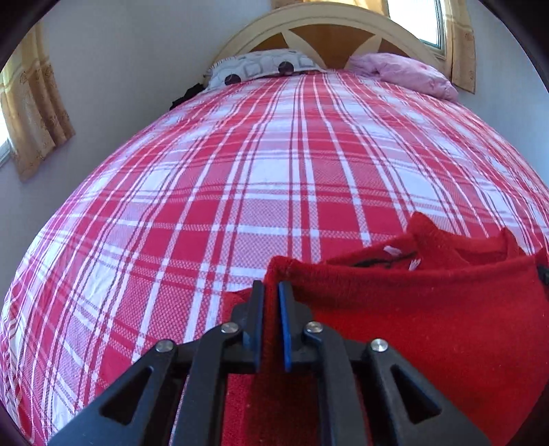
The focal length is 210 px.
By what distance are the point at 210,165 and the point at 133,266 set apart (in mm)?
158

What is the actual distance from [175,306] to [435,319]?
0.182 meters

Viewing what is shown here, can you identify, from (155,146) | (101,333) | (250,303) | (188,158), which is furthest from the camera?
(155,146)

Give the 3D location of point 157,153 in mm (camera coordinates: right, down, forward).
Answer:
(-206, -150, 331)

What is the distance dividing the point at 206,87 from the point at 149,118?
1.711 feet

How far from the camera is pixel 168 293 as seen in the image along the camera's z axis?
145mm

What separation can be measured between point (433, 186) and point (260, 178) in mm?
204

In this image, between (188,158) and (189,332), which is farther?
(188,158)

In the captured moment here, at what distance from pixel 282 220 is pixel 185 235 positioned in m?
0.089

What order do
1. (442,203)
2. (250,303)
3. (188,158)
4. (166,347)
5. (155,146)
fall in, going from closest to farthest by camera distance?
(166,347)
(250,303)
(442,203)
(188,158)
(155,146)

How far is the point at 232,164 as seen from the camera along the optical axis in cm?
24.6

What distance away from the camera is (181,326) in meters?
0.127

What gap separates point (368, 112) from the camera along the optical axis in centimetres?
36.3

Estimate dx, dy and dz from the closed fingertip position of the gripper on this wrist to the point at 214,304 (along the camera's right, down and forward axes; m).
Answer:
(-0.037, 0.014, 0.006)

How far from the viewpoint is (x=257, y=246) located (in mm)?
161

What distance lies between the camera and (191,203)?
0.691 ft

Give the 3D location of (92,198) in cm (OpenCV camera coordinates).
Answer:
(-30.6, -6.2, 26.7)

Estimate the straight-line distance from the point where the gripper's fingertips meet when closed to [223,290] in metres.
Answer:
0.034

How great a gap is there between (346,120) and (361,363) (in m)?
0.386

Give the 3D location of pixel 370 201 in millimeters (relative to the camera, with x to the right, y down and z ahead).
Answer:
(94, -30, 177)

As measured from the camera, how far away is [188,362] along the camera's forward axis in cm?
6.2

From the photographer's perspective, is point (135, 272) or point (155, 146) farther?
point (155, 146)

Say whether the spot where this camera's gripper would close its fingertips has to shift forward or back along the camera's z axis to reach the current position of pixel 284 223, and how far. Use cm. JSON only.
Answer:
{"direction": "forward", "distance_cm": 4.2}

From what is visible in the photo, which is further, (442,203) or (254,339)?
(442,203)

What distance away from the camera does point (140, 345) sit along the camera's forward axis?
0.118 m

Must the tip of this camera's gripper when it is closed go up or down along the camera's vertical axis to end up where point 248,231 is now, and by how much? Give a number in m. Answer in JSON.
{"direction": "up", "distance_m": 0.037}

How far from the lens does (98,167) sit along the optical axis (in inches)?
14.63
